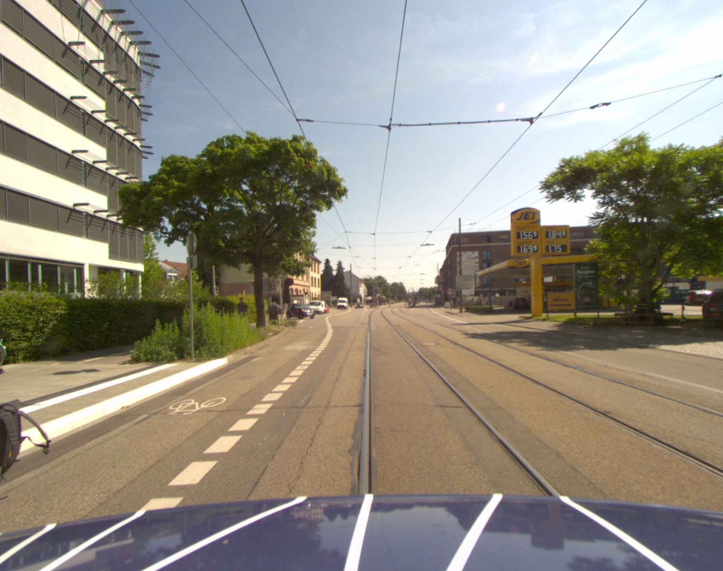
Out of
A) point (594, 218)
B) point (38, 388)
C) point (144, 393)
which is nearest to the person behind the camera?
point (144, 393)

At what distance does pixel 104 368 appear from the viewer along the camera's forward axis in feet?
32.3

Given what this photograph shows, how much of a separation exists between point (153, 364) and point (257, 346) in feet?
15.9

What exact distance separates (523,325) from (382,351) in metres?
13.1

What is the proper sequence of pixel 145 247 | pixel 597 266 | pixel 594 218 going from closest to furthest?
1. pixel 594 218
2. pixel 597 266
3. pixel 145 247

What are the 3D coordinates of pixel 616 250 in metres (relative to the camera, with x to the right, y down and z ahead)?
(13.55, -1.83, 19.94)

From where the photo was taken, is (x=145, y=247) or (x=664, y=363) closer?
(x=664, y=363)

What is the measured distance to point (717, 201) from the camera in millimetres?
18450

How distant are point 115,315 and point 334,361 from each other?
862 centimetres

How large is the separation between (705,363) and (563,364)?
11.7 feet

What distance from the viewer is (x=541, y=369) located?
860 cm

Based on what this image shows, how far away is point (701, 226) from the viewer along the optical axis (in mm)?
14740

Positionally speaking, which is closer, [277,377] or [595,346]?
[277,377]

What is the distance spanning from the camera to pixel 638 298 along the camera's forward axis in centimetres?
1805

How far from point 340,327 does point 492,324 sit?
9697 mm

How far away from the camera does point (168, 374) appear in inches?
346

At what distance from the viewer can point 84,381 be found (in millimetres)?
8192

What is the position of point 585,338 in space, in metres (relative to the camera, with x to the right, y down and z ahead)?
(8.85, 2.11, 14.68)

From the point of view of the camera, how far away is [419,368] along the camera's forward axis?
907cm

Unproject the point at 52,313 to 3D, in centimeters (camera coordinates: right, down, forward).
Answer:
(-873, 80, 1092)

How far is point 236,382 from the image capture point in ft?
27.4

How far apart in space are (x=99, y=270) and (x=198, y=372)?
2115cm

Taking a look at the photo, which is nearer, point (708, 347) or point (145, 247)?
point (708, 347)
